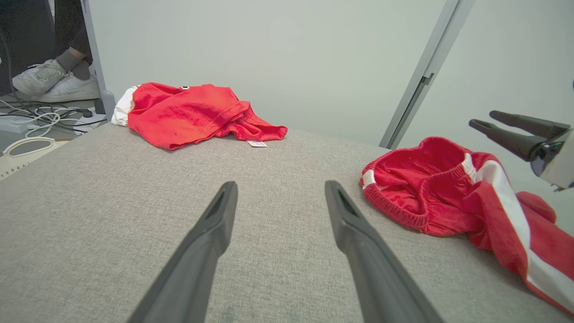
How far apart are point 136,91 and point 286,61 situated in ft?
1.370

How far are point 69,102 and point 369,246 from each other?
1.645m

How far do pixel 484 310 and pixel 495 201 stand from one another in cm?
10.4

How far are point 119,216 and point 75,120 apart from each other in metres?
1.167

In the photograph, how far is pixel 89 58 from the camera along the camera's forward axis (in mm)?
1108

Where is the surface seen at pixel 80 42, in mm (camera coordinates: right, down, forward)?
(-1058, -668, 1058)

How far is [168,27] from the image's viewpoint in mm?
609

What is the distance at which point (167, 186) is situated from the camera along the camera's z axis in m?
0.241

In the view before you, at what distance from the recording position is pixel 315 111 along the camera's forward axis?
708mm

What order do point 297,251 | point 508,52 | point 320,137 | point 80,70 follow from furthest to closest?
point 80,70 > point 508,52 > point 320,137 > point 297,251

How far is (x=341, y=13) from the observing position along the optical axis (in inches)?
21.94

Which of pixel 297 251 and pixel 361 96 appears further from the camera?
pixel 361 96

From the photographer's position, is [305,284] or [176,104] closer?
[305,284]

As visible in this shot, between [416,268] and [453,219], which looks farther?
[453,219]

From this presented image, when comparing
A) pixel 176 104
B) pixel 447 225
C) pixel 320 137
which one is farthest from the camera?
pixel 320 137

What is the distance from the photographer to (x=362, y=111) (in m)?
0.693

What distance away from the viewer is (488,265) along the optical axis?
22.7 cm

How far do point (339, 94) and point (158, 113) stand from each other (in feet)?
1.691

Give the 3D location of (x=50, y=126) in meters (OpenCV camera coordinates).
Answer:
(-1.034, -0.202, 0.904)

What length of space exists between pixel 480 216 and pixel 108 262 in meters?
0.355

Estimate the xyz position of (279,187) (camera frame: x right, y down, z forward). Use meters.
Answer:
(-0.009, 0.018, 0.270)

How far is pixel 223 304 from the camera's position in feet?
0.525

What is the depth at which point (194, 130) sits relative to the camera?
1.085 ft
